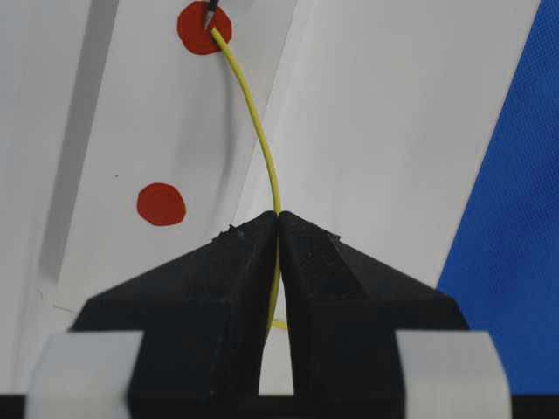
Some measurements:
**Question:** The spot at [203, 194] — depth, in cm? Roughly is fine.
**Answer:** 19 cm

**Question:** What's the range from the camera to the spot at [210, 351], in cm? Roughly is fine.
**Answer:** 7 cm

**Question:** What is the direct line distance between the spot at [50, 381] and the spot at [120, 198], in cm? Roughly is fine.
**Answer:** 13 cm

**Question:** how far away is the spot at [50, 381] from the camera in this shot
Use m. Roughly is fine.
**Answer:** 0.06 m

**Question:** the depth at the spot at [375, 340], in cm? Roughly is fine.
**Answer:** 7 cm

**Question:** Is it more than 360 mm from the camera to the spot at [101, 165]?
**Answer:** no

